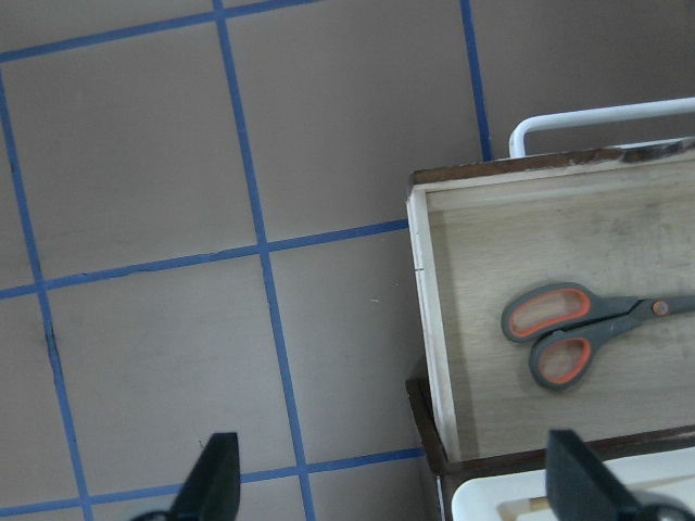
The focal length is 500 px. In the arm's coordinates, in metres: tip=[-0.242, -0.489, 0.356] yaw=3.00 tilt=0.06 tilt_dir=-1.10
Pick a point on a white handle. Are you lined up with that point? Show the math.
White handle: pixel (669, 107)
Where the gripper would land: (375, 297)
Offset right in the image: about 0.213 m
Offset up in the image: about 0.155 m
Image right, in the arm's axes = (cos(yaw), sin(yaw)) = (cos(3.00), sin(3.00)) = (-0.990, 0.141)
Image up, in the arm's axes = (-sin(yaw), cos(yaw)) = (-0.141, -0.990)
Move = offset right * image right + offset up * image up = 0.213 * (-0.990, 0.141) + 0.155 * (-0.141, -0.990) = (-0.233, -0.123) m
Target = tip + move = (-0.242, -0.489) + (-0.233, -0.123) = (-0.475, -0.612) m
Distance to move = sqrt((-0.233)^2 + (-0.123)^2) = 0.263 m
Lined up (within 0.02 m)? 0.263 >= 0.02, so no
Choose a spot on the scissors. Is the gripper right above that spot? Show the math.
Scissors: pixel (572, 320)
Where the gripper would land: (375, 297)
Offset right in the image: about 0.150 m
Offset up in the image: about -0.002 m
Image right, in the arm's axes = (cos(yaw), sin(yaw)) = (cos(3.00), sin(3.00)) = (-0.990, 0.141)
Image up, in the arm's axes = (-sin(yaw), cos(yaw)) = (-0.141, -0.990)
Move = offset right * image right + offset up * image up = 0.150 * (-0.990, 0.141) + (-0.002) * (-0.141, -0.990) = (-0.148, 0.023) m
Target = tip + move = (-0.242, -0.489) + (-0.148, 0.023) = (-0.390, -0.466) m
Distance to move = sqrt((-0.148)^2 + 0.023^2) = 0.150 m
Lined up (within 0.02 m)? 0.150 >= 0.02, so no
